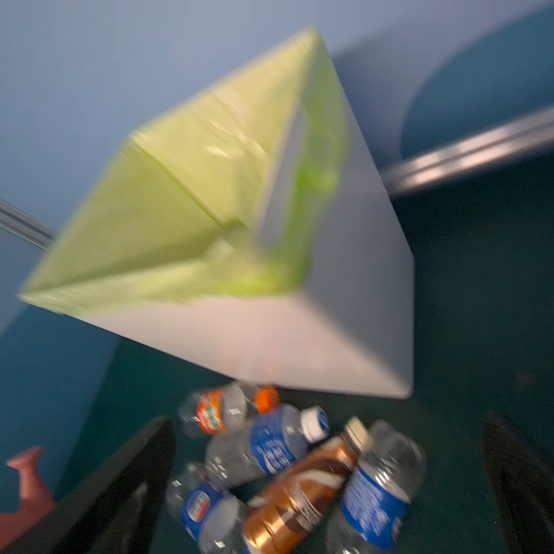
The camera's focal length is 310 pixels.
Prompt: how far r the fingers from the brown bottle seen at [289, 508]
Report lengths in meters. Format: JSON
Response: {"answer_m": 0.303}

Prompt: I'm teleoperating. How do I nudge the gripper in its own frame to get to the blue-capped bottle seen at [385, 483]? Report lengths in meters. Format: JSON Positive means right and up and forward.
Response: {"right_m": 0.066, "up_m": -0.225, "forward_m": 0.112}

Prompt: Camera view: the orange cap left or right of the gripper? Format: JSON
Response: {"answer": "left"}

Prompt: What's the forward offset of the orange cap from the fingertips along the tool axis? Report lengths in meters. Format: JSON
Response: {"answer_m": 0.239}

